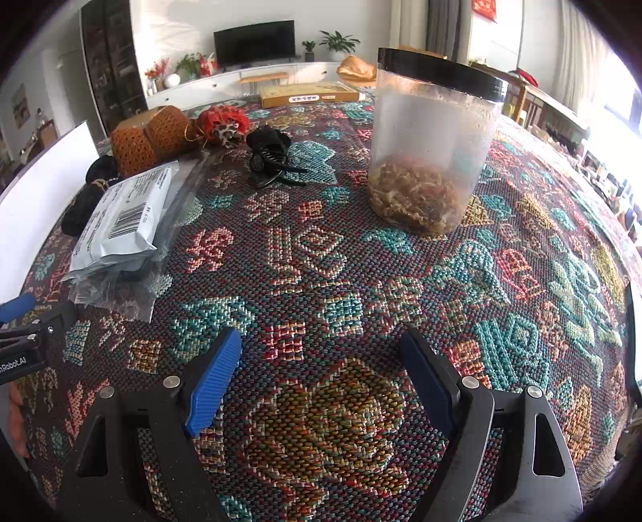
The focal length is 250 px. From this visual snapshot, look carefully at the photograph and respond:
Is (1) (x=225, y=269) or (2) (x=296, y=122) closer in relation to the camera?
(1) (x=225, y=269)

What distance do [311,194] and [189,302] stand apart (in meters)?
0.121

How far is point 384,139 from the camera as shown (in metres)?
0.136

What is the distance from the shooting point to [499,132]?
35.6 cm

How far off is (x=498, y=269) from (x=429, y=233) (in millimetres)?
60

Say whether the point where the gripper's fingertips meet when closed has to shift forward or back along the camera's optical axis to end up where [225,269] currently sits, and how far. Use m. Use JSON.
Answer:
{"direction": "forward", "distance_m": 0.019}

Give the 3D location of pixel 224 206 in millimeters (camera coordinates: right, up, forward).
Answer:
(-75, 49, 188)

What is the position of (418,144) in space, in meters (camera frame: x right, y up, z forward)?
(0.058, 0.069, 0.121)

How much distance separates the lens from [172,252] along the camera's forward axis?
158mm

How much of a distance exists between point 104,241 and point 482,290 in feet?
0.806

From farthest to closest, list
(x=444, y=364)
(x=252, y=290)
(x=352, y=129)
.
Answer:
(x=352, y=129) → (x=252, y=290) → (x=444, y=364)

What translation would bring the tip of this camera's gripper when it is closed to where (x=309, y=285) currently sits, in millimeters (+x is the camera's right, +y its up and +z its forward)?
(-6, 26, 9)

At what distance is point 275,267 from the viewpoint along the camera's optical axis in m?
0.147

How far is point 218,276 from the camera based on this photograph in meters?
0.144

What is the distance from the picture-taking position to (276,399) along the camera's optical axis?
0.326 feet

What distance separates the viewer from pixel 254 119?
328 millimetres

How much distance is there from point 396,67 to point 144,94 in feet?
10.565

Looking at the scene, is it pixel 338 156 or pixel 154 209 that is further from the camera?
pixel 338 156

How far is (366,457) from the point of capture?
0.265ft

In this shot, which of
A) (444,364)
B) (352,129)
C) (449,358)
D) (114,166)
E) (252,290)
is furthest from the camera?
(352,129)

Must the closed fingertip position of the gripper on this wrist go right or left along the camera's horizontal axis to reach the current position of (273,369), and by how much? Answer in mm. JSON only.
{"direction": "left", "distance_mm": 22}

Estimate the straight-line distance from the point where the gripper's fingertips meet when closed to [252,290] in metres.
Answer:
0.045

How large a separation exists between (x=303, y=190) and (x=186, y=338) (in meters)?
0.142

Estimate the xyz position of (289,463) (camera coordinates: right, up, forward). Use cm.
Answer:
(-1.2, -8.4, 8.0)

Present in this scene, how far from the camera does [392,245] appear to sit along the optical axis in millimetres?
156

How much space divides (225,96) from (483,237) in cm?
286.0

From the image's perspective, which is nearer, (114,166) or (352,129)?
(114,166)
